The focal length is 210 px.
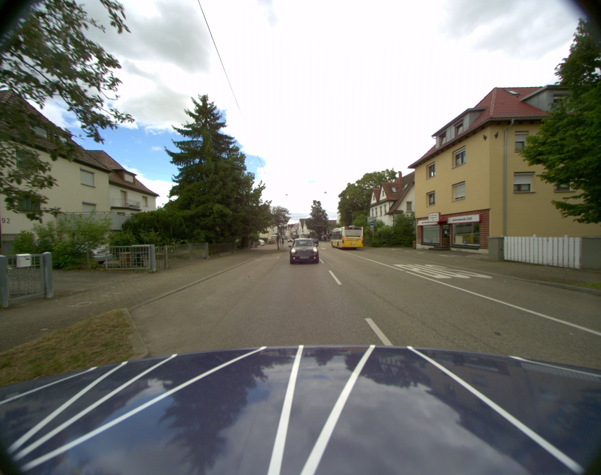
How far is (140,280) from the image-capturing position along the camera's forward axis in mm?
8886

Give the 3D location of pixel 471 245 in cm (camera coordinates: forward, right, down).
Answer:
(1670, 1343, 44)

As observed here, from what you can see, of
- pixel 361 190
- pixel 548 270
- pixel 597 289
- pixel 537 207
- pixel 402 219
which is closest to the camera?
pixel 597 289

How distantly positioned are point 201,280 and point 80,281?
4.57 metres

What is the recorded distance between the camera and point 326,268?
1134 cm

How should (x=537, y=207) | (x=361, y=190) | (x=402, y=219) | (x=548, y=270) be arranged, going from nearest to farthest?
(x=548, y=270), (x=537, y=207), (x=402, y=219), (x=361, y=190)

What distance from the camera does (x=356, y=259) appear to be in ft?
50.6

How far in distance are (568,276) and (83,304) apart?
1563 centimetres

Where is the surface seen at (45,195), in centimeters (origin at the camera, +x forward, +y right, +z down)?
(266, -323, -55)

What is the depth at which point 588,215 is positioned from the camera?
7880mm

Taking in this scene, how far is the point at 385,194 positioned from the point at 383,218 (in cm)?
382

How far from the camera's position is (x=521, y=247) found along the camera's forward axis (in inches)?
400

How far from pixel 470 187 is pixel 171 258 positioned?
21.3 meters

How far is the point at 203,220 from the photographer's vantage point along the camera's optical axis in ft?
63.3

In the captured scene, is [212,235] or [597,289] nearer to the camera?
[597,289]

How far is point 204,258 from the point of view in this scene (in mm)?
15843

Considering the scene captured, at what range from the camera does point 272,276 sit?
9.52 metres

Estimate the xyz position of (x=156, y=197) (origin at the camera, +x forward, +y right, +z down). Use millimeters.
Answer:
(32982, -22653, -6642)

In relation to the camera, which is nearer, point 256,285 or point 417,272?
point 256,285

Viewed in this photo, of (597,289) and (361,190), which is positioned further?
(361,190)

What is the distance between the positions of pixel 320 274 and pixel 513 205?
15202 millimetres

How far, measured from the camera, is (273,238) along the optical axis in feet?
203

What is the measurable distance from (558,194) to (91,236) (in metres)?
28.4
